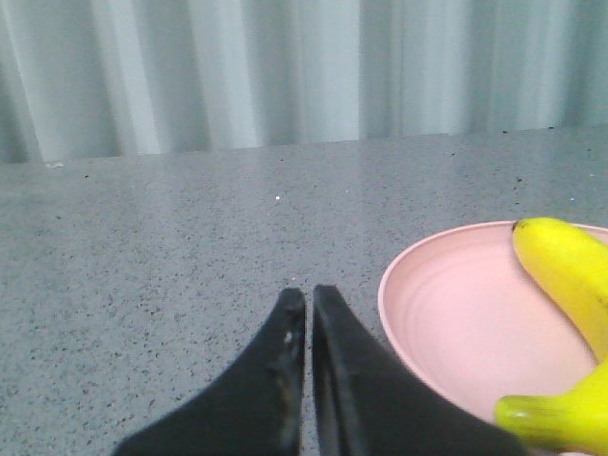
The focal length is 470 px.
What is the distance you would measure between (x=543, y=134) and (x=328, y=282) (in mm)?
486

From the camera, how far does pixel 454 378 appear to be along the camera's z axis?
253mm

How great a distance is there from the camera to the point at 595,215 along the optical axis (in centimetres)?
42.8

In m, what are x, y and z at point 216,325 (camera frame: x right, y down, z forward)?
(-0.057, 0.063, 0.312)

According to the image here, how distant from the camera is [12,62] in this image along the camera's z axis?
652mm

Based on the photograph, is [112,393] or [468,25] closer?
[112,393]

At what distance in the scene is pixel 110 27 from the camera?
0.628 metres

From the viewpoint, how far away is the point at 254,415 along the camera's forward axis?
0.202 feet

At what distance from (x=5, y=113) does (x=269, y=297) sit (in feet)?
1.840

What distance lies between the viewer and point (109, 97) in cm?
67.5

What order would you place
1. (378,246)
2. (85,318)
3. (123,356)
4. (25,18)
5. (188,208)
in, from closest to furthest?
(123,356), (85,318), (378,246), (188,208), (25,18)

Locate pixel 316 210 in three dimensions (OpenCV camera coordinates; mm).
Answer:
(12, -18, 477)

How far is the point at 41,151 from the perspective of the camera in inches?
27.76

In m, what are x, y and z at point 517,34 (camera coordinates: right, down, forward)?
(0.285, -0.259, 0.629)

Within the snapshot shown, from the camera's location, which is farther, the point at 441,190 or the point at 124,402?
the point at 441,190

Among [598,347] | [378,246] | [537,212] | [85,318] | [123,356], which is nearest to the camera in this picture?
[598,347]

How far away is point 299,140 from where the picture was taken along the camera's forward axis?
2.320 ft

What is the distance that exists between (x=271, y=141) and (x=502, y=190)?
13.58 inches

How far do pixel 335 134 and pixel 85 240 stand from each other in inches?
15.29

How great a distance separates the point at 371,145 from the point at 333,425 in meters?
0.626

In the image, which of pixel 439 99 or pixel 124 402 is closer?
pixel 124 402

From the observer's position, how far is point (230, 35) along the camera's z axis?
63.7cm

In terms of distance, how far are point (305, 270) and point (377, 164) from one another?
0.275 m
